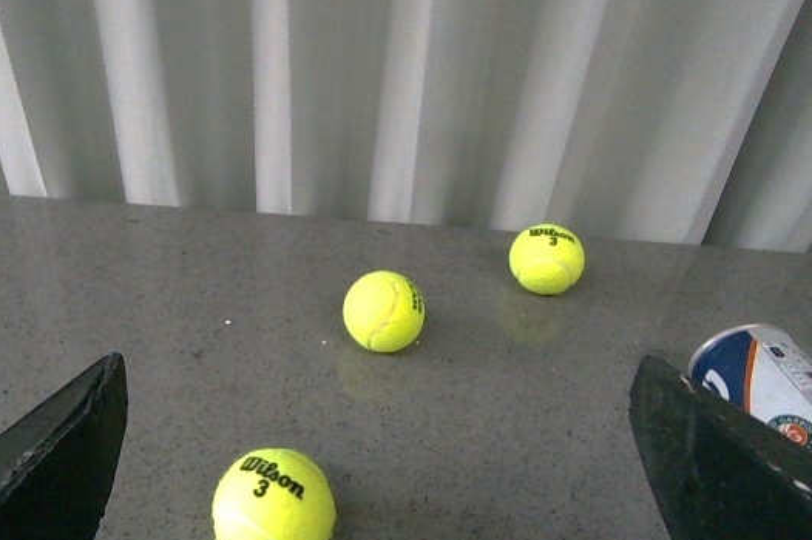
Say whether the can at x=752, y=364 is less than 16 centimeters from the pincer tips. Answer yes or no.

No

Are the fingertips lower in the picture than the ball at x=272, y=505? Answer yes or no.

No.

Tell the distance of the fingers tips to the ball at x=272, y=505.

9.8 inches, roughly.

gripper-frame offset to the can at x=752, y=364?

Move 9.8 inches right, 6.7 inches down and 7.9 inches forward.

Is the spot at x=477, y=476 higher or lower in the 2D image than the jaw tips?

In the 2D image, the spot at x=477, y=476 appears lower than the jaw tips.

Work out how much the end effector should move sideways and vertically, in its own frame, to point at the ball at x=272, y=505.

Shift 1.3 inches left and 8.1 inches down.

